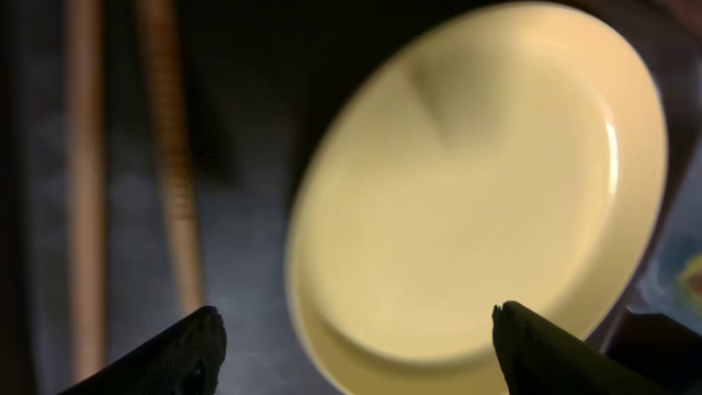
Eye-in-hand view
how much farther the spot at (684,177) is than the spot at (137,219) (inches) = 3
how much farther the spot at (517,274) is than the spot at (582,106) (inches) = 1
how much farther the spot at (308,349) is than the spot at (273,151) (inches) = 1
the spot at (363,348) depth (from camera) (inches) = 7
